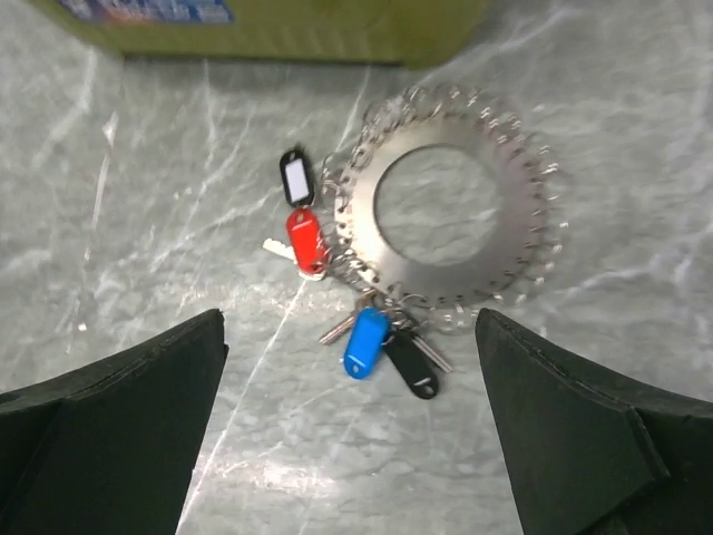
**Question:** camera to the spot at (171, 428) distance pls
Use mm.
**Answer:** Approx. 109 millimetres

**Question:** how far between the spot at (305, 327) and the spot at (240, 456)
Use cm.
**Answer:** Approx. 9.5 centimetres

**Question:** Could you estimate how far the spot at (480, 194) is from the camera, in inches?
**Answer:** Approx. 11.6 inches

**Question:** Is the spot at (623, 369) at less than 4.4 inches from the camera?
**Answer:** No

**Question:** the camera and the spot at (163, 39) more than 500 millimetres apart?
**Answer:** No

